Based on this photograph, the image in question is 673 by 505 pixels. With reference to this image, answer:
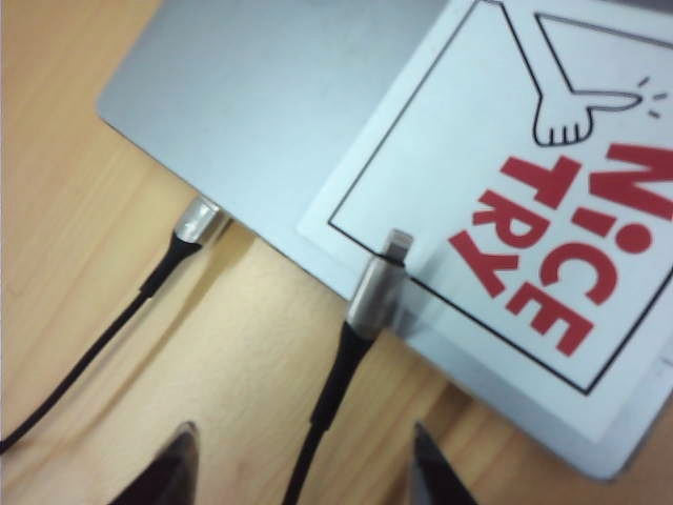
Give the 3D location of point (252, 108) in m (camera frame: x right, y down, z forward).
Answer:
(-0.032, -0.050, 0.164)

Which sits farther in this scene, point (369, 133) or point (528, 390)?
point (369, 133)

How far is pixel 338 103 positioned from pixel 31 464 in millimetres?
186

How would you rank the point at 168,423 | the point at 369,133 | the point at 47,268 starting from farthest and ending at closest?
1. the point at 47,268
2. the point at 168,423
3. the point at 369,133

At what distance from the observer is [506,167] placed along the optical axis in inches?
4.59

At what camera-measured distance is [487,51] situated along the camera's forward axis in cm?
12.9

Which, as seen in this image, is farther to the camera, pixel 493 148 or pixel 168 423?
pixel 168 423

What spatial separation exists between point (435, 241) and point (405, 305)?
0.018m

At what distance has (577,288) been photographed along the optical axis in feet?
0.333

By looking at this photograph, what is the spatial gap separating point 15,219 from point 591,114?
0.890 feet

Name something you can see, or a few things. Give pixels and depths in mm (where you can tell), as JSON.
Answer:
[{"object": "sticker", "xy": [504, 200], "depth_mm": 114}, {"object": "cable", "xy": [339, 372]}]

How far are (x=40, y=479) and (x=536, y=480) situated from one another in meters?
0.184

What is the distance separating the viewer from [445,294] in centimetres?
11.4

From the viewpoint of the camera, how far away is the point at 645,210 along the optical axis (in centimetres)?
10.0

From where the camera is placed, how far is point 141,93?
0.196 metres

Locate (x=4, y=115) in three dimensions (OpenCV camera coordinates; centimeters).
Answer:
(-21.2, -8.6, 29.7)

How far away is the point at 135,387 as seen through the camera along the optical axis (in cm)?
17.8

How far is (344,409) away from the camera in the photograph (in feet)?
0.455
